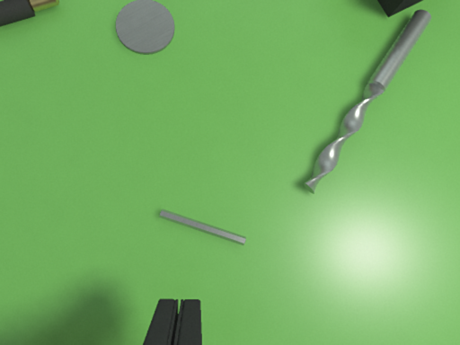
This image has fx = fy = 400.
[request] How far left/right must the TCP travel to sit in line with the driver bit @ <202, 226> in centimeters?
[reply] 0.3cm right, approximately.
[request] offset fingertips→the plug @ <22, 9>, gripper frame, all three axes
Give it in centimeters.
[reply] Move the gripper 6.7cm left, 7.9cm up and 8.5cm forward.
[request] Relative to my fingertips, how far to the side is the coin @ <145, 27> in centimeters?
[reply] Roughly 2.1cm left.
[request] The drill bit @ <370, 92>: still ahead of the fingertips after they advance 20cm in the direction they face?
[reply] No.
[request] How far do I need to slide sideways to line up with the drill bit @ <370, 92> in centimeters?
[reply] That's 7.3cm right.
